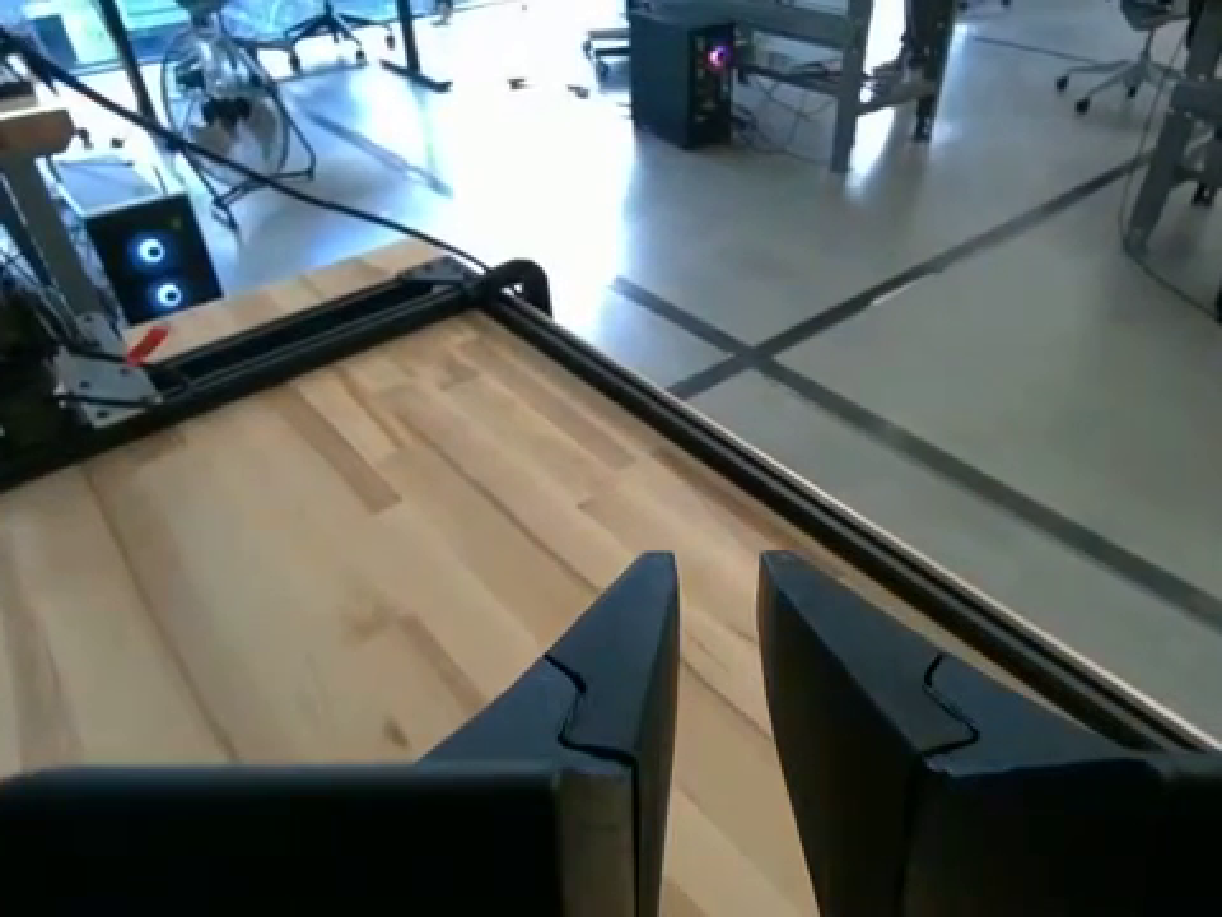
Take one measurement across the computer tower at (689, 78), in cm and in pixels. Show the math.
Real size ≈ 43.0 cm
Endpoints: (630, 78), (729, 78)
Size in the image = 729 − 630 = 99 px
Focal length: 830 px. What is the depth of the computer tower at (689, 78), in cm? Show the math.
Depth = focal length × real size / size in the image = 830 × 43.0 / 99 = 360.5 cm
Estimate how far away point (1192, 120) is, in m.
2.612
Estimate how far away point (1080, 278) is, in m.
2.607
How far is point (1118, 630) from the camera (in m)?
1.515
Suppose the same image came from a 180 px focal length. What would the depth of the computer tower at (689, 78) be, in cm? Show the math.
Depth = focal length × real size / size in the image = 180 × 43.0 / 99 = 78.2 cm
